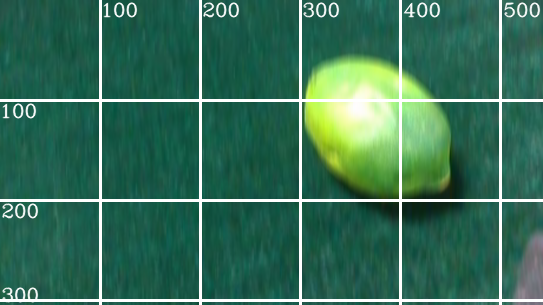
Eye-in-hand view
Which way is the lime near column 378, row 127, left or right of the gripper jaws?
Right
